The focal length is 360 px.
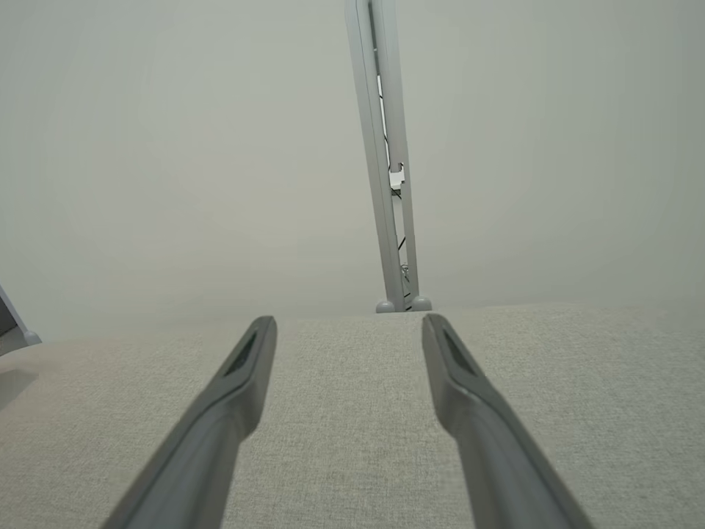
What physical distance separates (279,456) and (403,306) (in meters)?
0.509

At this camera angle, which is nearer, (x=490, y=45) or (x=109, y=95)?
(x=490, y=45)

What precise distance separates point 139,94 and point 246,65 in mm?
210

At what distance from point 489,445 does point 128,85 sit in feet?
2.553

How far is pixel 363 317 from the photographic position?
1.468 feet

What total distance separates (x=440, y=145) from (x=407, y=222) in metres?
0.142

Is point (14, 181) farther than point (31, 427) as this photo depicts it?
Yes

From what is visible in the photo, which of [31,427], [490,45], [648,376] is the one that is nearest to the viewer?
[648,376]

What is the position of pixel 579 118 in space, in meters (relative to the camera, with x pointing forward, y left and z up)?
(0.555, -0.347, 0.223)

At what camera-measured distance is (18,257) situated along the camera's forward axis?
811 millimetres

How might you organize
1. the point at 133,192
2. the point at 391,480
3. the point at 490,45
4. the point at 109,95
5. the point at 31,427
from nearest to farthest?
the point at 391,480, the point at 31,427, the point at 490,45, the point at 109,95, the point at 133,192

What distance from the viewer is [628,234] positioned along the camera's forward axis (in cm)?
60.9

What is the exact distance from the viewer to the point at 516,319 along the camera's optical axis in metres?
0.392

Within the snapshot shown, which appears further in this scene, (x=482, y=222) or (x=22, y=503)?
(x=482, y=222)

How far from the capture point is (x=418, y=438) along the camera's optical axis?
0.830 ft

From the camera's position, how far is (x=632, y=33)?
500mm

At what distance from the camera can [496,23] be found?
20.69 inches

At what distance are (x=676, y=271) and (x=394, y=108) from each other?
21.79 inches

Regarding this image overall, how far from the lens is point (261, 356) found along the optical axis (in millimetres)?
91

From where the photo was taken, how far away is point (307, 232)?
2.257 ft

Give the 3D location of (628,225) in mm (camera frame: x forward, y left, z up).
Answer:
(604, -457, 64)

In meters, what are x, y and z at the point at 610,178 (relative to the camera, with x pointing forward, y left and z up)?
(0.580, -0.410, 0.137)

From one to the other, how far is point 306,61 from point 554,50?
371 mm
